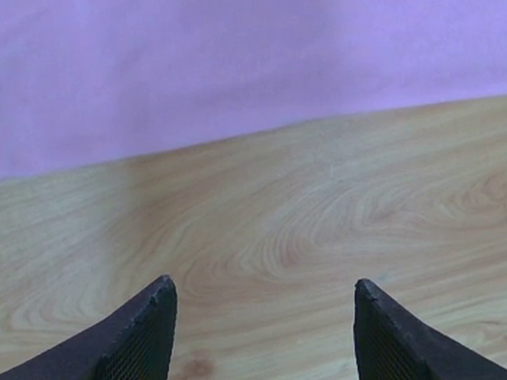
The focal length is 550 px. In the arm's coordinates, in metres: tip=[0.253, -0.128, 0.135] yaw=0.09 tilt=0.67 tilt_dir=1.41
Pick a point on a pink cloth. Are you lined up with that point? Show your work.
Pink cloth: pixel (80, 23)
Spot straight below the gripper: (215, 205)
Offset right in the image ≈ -0.059 m
Offset up in the image ≈ 0.084 m
Image right, in the arm's axes = (cos(yaw), sin(yaw)) = (cos(0.09), sin(0.09)) = (0.996, 0.090)
Image up, in the arm's axes = (-sin(yaw), cos(yaw)) = (-0.090, 0.996)
Move = offset right * image right + offset up * image up = -0.059 * (0.996, 0.090) + 0.084 * (-0.090, 0.996) = (-0.066, 0.078) m
Goal = tip + move = (0.253, -0.128) + (-0.066, 0.078) = (0.187, -0.050) m
Length of the move = sqrt((-0.066)^2 + 0.078^2) = 0.102 m
Lined up (within 0.02 m)? 0.102 >= 0.02, so no
